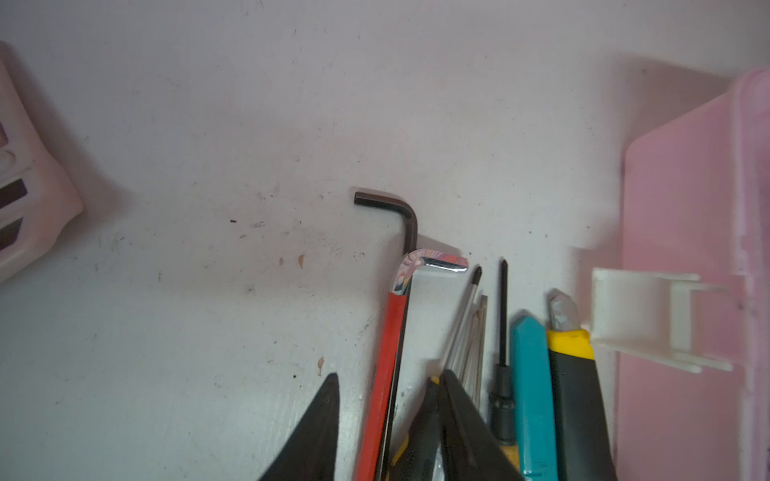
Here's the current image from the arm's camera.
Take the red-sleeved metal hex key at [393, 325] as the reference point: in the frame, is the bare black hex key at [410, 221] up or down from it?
up

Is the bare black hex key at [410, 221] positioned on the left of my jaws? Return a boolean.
False

